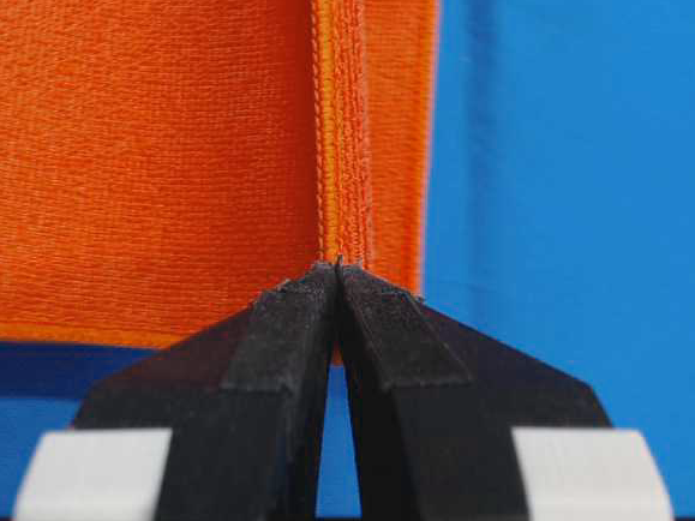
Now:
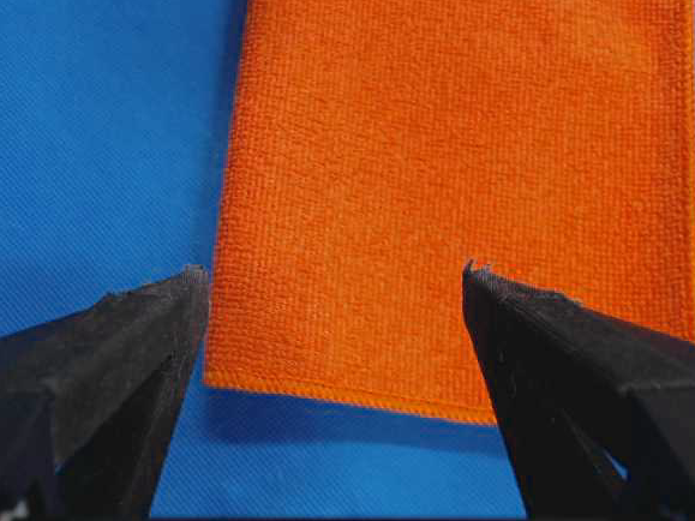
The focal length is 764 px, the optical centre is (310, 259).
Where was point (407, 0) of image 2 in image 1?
out of view
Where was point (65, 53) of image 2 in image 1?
out of view
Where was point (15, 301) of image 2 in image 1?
out of view
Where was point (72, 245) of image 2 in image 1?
out of view
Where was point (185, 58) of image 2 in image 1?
out of view
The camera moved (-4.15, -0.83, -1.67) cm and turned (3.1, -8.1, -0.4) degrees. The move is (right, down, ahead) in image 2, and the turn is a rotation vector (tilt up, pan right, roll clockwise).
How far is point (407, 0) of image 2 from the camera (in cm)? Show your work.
Same point in image 1: out of view, so can't triangulate
Depth ~ 25.3 cm
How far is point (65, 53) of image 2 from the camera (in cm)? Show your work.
Same point in image 1: out of view, so can't triangulate
Depth ~ 24.8 cm
